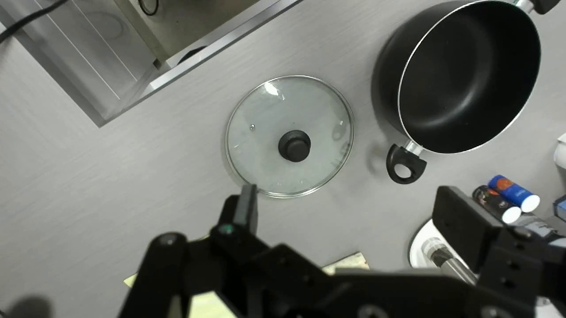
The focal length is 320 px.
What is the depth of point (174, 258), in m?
0.099
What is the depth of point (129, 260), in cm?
67.8
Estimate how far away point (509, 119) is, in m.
0.560
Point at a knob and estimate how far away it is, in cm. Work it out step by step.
Location: (293, 141)
Endpoints: (278, 145), (310, 145)
Size in the image = 310 − 278 = 32 px
Actual size ≈ 5.9 cm
Distance = focal length × actual size ÷ size in the image = 320 × 5.9 ÷ 32 = 59.0 cm
